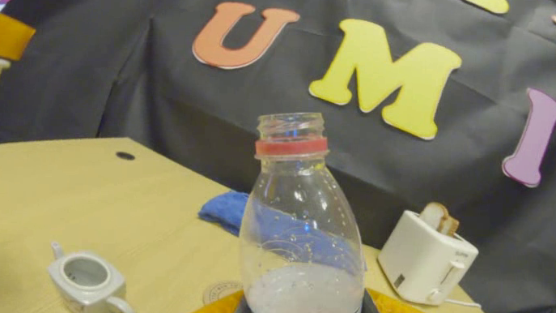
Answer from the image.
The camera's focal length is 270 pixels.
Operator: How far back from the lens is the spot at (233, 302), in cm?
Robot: 11.2 cm
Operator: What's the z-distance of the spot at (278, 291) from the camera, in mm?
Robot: 93 mm
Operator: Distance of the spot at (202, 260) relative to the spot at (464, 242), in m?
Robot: 0.480 m
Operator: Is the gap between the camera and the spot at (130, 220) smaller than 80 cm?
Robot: Yes
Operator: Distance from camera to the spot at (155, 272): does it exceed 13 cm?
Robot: Yes
